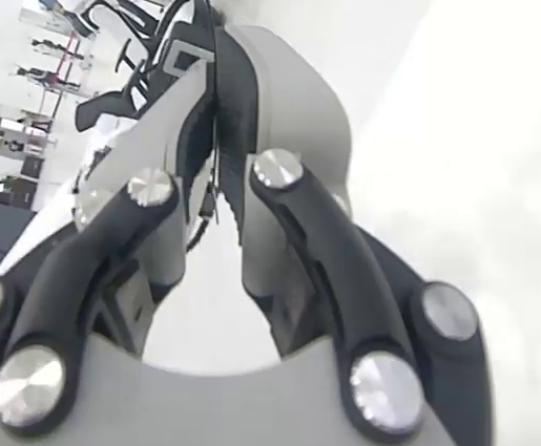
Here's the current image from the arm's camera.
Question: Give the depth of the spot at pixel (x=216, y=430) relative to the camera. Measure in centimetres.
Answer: Its depth is about 6.9 cm.

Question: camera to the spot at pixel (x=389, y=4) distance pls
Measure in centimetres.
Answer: The spot at pixel (x=389, y=4) sits about 150.3 cm away.

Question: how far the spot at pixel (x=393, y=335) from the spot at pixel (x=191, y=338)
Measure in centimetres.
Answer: 241.9 cm

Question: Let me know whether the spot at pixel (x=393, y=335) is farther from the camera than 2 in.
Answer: yes

